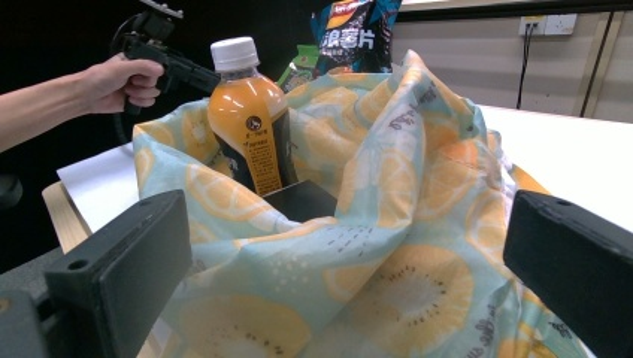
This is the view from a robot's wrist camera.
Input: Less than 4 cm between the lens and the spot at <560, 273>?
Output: No
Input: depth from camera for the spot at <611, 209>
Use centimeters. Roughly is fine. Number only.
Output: 27
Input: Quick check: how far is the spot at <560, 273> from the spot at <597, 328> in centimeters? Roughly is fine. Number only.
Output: 1
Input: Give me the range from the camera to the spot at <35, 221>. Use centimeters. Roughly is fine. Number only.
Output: 120
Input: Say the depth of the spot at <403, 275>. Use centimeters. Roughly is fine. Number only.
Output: 12
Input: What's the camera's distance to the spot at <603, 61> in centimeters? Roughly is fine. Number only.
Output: 116
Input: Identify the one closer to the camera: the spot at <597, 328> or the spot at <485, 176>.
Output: spot at <597, 328>
